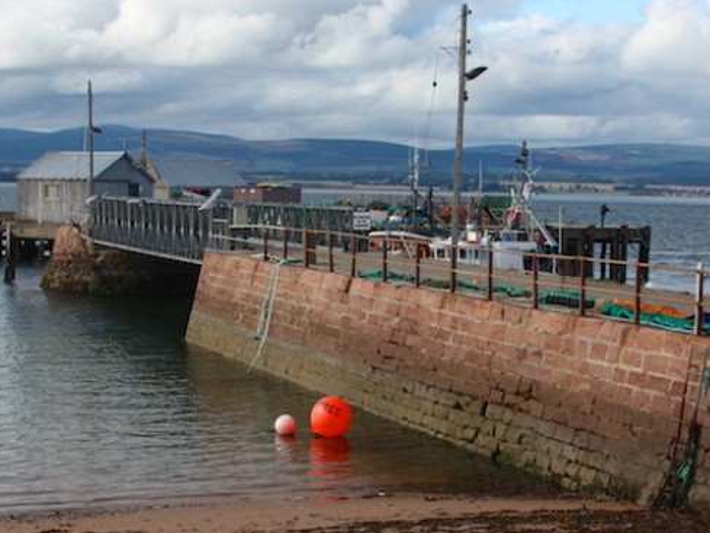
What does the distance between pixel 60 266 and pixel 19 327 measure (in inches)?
405

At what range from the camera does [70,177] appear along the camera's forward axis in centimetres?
5728

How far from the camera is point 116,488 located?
17.8 metres

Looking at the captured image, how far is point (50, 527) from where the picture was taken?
596 inches

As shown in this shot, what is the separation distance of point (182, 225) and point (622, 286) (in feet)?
61.2

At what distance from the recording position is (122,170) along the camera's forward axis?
57.4 metres

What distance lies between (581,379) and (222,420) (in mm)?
7011

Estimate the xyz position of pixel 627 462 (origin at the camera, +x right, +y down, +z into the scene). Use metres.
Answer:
(3.16, 2.27, 16.90)

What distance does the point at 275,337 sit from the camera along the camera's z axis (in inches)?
1125

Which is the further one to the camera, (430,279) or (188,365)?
(188,365)

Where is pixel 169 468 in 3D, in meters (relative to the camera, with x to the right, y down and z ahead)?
(-2.46, 2.67, 19.12)

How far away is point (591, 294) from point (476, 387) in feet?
8.92

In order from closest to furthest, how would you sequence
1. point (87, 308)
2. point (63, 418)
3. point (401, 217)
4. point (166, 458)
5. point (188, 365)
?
1. point (166, 458)
2. point (63, 418)
3. point (188, 365)
4. point (87, 308)
5. point (401, 217)

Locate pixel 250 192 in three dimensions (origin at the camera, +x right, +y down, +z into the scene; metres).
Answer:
(-5.11, -3.61, 70.90)

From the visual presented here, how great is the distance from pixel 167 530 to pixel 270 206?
2838 cm

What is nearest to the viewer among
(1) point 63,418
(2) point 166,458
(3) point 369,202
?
(2) point 166,458

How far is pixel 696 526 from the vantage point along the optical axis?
1458cm

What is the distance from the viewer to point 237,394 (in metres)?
26.1

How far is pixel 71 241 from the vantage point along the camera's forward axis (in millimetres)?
48749

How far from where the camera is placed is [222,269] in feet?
107

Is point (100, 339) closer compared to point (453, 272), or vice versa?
point (453, 272)

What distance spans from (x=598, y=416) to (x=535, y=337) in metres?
2.03
